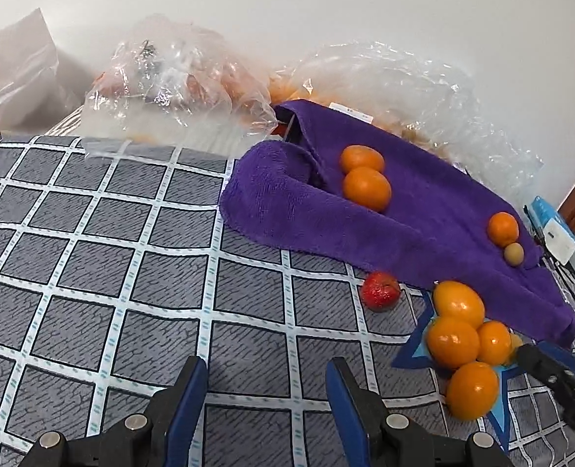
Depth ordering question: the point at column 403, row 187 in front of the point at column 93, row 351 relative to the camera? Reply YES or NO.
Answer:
NO
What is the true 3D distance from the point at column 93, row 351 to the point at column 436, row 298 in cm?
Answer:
20.1 cm
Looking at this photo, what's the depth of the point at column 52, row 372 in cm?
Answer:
8.8 cm
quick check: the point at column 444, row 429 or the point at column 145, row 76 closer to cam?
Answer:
The point at column 444, row 429
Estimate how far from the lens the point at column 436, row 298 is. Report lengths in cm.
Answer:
18.2 cm
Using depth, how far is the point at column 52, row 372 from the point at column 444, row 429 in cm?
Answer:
19.4 cm
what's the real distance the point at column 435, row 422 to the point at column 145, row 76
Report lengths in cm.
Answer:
34.9 cm
